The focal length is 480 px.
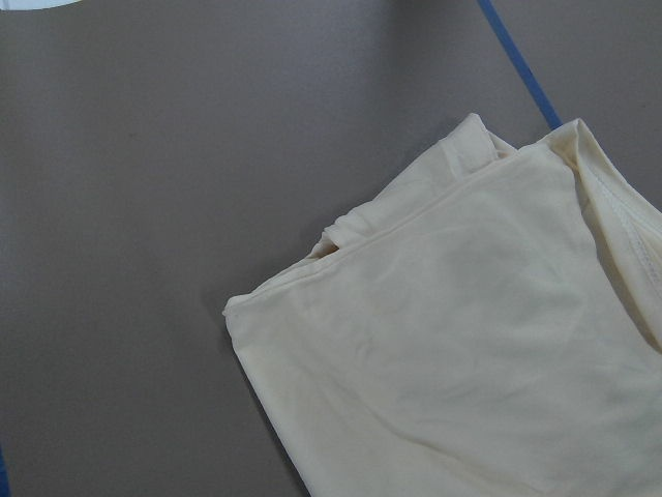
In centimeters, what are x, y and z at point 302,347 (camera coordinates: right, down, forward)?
(-1.7, 5.5, 27.7)

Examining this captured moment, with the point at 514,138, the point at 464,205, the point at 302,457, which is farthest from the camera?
the point at 514,138

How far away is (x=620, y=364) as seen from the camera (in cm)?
29.5

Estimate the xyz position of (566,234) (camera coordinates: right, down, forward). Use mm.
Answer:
(155, -11, 318)

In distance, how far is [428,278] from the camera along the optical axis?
296 mm

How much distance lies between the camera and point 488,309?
29.9cm

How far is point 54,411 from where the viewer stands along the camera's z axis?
0.861ft

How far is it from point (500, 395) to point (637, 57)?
28.2 cm

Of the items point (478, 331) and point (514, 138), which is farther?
point (514, 138)

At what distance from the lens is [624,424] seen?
0.284m

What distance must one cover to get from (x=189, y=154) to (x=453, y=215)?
0.578ft

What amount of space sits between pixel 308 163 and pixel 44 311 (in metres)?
0.182

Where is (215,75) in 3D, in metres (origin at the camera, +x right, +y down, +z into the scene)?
(-0.080, -0.122, 0.334)

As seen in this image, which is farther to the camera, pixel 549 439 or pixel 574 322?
pixel 574 322

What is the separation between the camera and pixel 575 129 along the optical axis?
13.26 inches

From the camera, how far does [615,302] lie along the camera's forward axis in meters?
0.307

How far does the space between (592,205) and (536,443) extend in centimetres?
16.0

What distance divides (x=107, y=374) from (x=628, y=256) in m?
0.332

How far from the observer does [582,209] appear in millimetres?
324

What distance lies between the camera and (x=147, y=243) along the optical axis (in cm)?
29.4

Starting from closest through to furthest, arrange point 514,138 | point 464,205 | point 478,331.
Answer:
point 478,331 → point 464,205 → point 514,138

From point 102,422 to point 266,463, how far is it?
0.092 metres

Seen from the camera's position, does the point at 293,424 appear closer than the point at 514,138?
Yes
